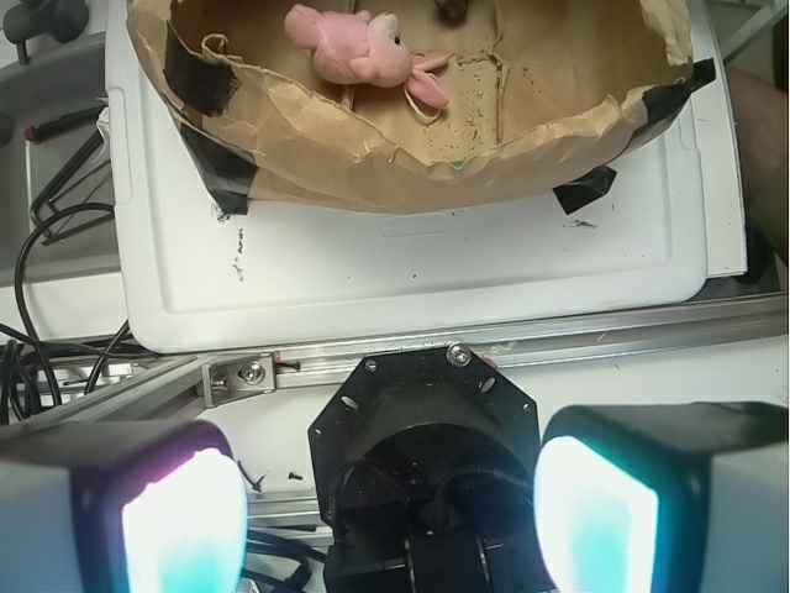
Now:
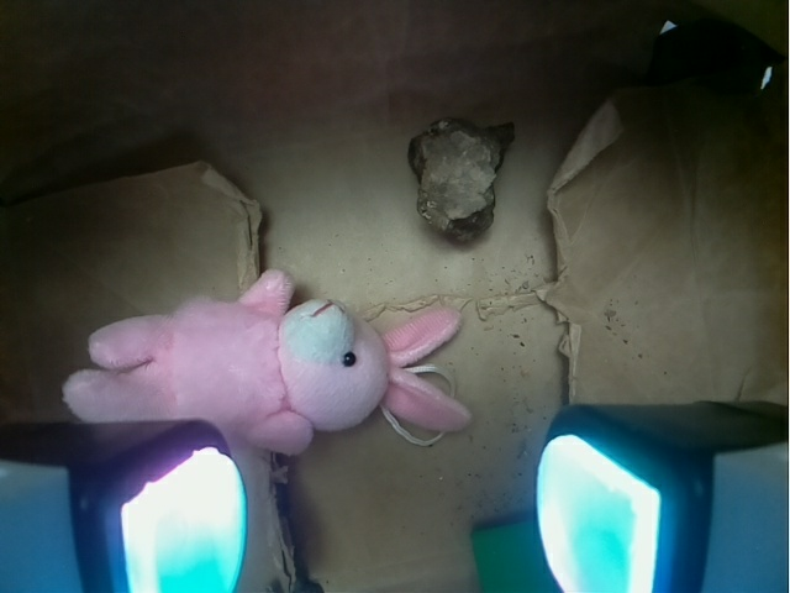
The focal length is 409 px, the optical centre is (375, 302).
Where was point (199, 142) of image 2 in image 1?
out of view
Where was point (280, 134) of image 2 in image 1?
out of view
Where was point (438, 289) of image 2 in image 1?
[438, 47]
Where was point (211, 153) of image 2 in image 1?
out of view
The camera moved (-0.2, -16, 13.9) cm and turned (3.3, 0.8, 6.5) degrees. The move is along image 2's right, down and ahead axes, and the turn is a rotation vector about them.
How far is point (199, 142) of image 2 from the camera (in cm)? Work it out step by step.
In image 1: out of view, so can't triangulate
Depth ≈ 14.4 cm
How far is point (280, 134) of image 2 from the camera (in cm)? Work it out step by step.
In image 1: out of view, so can't triangulate
Depth ≈ 14.6 cm
